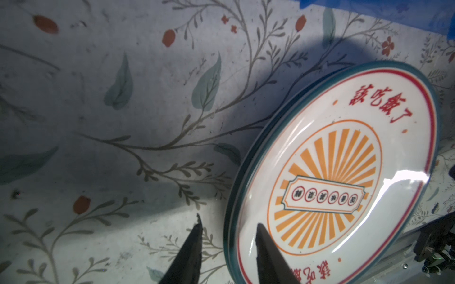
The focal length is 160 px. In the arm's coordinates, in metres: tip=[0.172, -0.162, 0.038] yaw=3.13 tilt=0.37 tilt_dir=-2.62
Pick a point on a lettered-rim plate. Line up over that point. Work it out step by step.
Lettered-rim plate: at (400, 69)
Where the gripper would land: (225, 232)
Offset right in the picture ≈ 0.114 m
Offset up in the picture ≈ 0.088 m
Picture right, in the arm's axes = (cos(yaw), sin(yaw)) = (cos(3.13), sin(3.13)) = (-1.000, 0.012)
Picture up, in the arm's axes = (-sin(yaw), cos(yaw)) = (-0.012, -1.000)
Move = offset right * picture right + offset up * picture up = 0.114 * (-1.000, 0.012) + 0.088 * (-0.012, -1.000) = (-0.115, -0.087) m
New position = tip + move = (0.172, -0.162) + (-0.115, -0.087) = (0.057, -0.249) m
Length of the move = sqrt((-0.115)^2 + (-0.087)^2) = 0.144 m
Lined up before the move (within 0.02 m)? 0.144 >= 0.02, so no
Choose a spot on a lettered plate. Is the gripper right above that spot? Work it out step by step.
Lettered plate: at (332, 178)
Where the gripper would land: (225, 232)
Offset right in the picture ≈ 0.101 m
Offset up in the picture ≈ 0.009 m
Picture right, in the arm's axes = (cos(yaw), sin(yaw)) = (cos(3.13), sin(3.13)) = (-1.000, 0.012)
Picture up, in the arm's axes = (-sin(yaw), cos(yaw)) = (-0.012, -1.000)
Move = offset right * picture right + offset up * picture up = 0.101 * (-1.000, 0.012) + 0.009 * (-0.012, -1.000) = (-0.101, -0.008) m
New position = tip + move = (0.172, -0.162) + (-0.101, -0.008) = (0.071, -0.170) m
Length of the move = sqrt((-0.101)^2 + (-0.008)^2) = 0.101 m
Lined up (within 0.02 m)? 0.101 >= 0.02, so no
